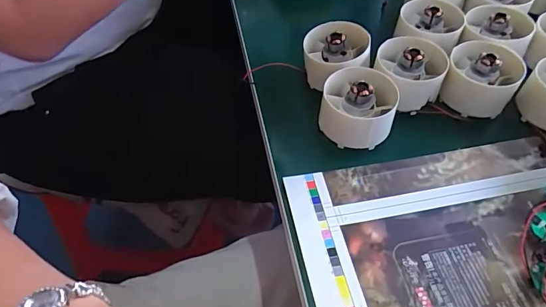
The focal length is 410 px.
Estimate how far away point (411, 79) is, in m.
0.296
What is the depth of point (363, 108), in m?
0.276
